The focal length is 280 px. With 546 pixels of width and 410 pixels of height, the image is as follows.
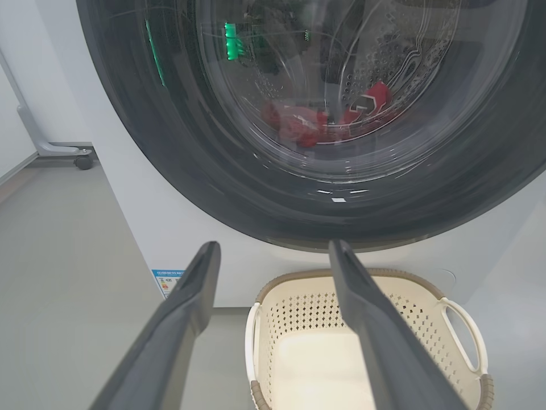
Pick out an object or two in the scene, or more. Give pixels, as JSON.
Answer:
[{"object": "basket", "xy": [298, 275]}, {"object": "blue label", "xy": [169, 281]}, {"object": "washing machine door", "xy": [179, 130]}]

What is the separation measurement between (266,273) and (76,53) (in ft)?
1.160

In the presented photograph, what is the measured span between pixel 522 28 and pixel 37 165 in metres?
1.246

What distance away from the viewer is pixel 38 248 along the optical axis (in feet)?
2.100

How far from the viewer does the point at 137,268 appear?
1.951 ft

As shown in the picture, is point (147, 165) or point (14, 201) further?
point (14, 201)

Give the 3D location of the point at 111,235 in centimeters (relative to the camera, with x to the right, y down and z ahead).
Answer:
(-39.4, 7.4, 66.9)

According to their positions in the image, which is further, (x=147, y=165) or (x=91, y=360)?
(x=91, y=360)

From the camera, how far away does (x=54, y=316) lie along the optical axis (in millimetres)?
512

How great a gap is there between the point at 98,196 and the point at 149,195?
544 mm

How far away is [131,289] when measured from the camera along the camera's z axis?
556 mm

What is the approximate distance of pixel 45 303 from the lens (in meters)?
0.534

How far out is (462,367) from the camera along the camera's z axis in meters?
0.344

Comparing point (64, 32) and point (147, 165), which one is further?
point (147, 165)

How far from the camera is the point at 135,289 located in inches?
21.90

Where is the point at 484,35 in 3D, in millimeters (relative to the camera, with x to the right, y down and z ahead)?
(206, -165, 257)

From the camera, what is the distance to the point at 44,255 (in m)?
0.624

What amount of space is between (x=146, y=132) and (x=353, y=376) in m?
0.458
